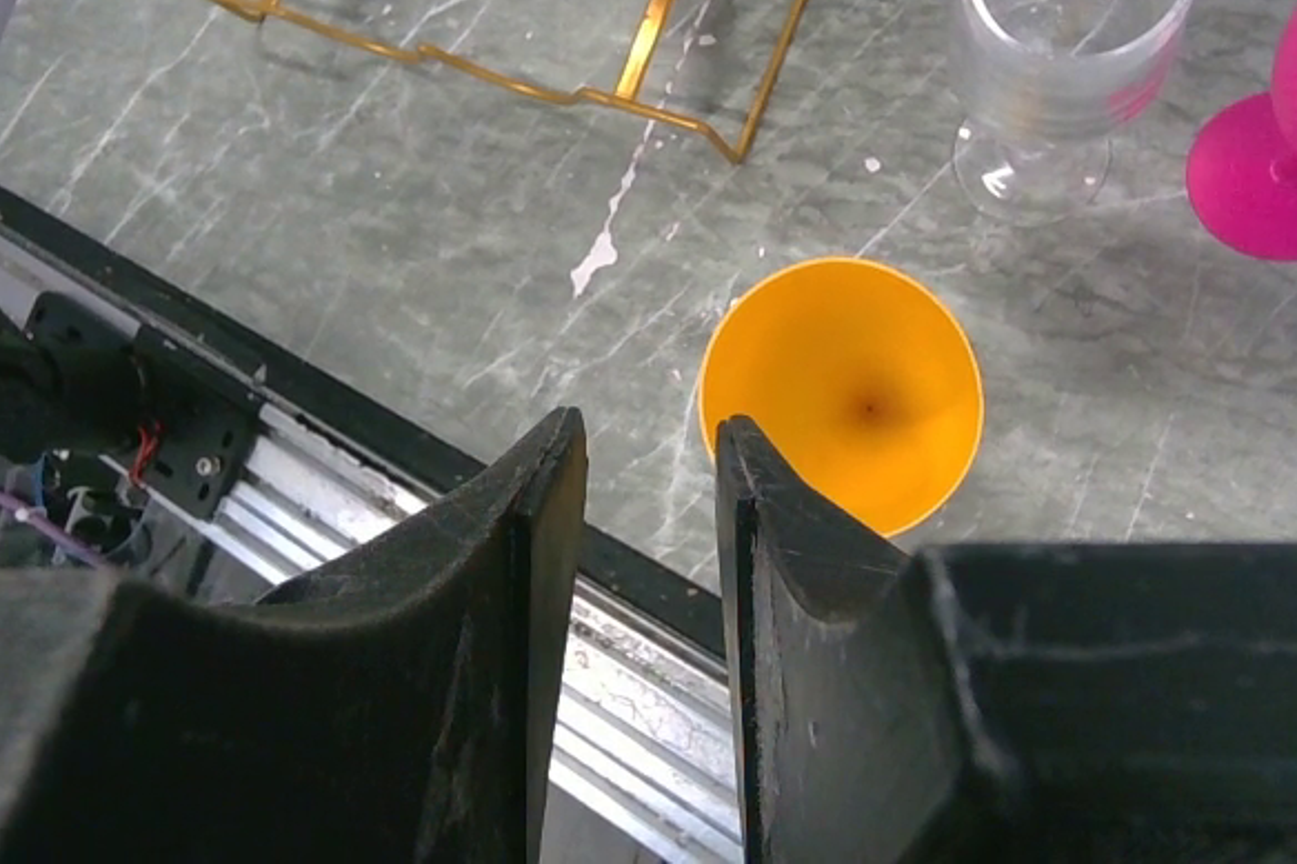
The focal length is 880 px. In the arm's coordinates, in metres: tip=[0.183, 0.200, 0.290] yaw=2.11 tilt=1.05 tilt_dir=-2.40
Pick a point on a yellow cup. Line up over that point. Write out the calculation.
Yellow cup: pixel (851, 365)
Where the gripper would land: (845, 433)
Error right in the picture ≈ 0.004 m
Error up in the picture ≈ 0.027 m
Picture right, in the arm's axes = (cos(yaw), sin(yaw)) = (cos(2.11), sin(2.11)) = (-0.513, 0.858)
Picture up, in the arm's axes = (-sin(yaw), cos(yaw)) = (-0.858, -0.513)
Move = error right · picture right + error up · picture up = 0.004 · (-0.513, 0.858) + 0.027 · (-0.858, -0.513) = (-0.025, -0.010) m
Goal = tip + move = (0.183, 0.200) + (-0.025, -0.010) = (0.158, 0.190) m
Distance to move = √((-0.025)² + (-0.010)²) = 0.027 m
Already lined up (within 0.02 m)? 0.027 ≥ 0.02, so no
